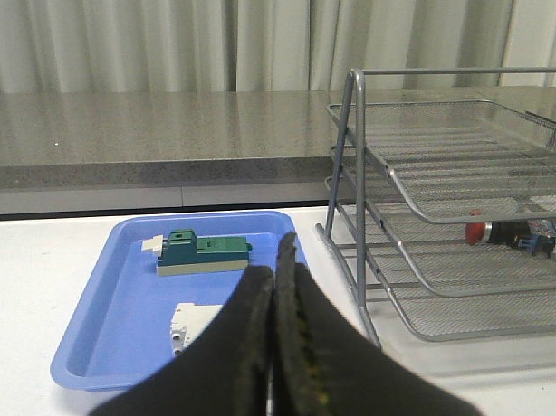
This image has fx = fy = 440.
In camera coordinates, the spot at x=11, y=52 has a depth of 114.4 cm.
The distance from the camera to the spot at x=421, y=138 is 61.3 cm.
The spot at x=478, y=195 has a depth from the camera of 44.9 cm.
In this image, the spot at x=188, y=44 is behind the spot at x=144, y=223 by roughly 54.1 cm.
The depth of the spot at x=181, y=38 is 118.1 cm.
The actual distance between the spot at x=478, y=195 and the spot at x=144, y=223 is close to 45.7 cm.
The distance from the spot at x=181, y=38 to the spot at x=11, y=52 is 43.9 cm.
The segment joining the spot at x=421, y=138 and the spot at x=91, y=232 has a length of 51.6 cm.
